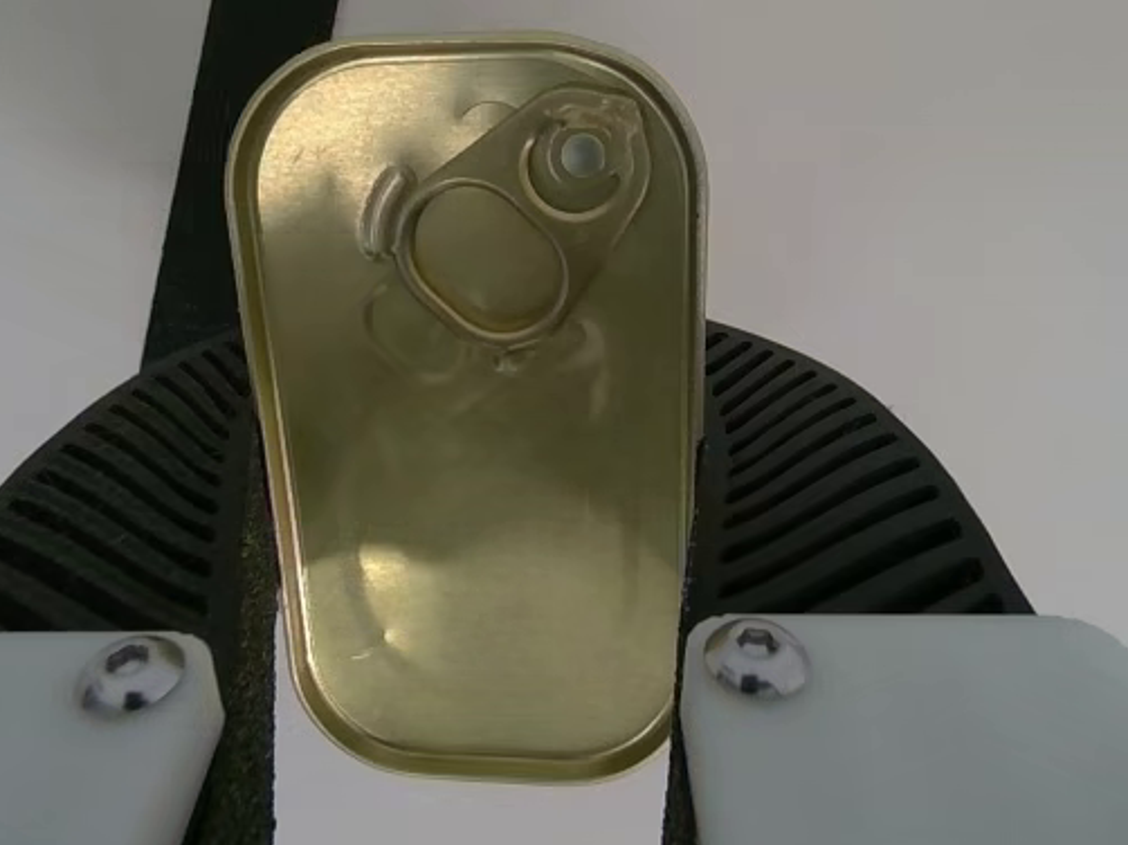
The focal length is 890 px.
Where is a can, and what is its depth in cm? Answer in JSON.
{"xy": [466, 216], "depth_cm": 9.5}
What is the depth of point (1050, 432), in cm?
24.0
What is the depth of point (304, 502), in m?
0.10
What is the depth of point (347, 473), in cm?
10.2
